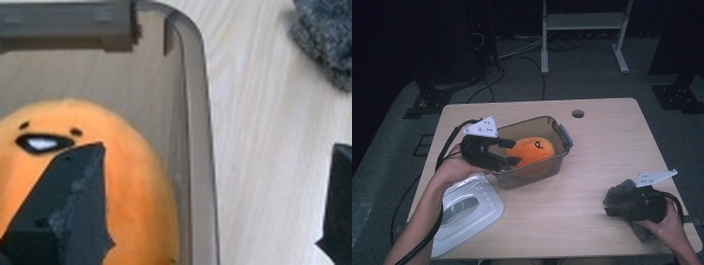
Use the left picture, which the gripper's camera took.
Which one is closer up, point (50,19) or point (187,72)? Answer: point (187,72)
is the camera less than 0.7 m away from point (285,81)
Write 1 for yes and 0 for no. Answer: 1
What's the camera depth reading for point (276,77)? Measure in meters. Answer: 0.401 m
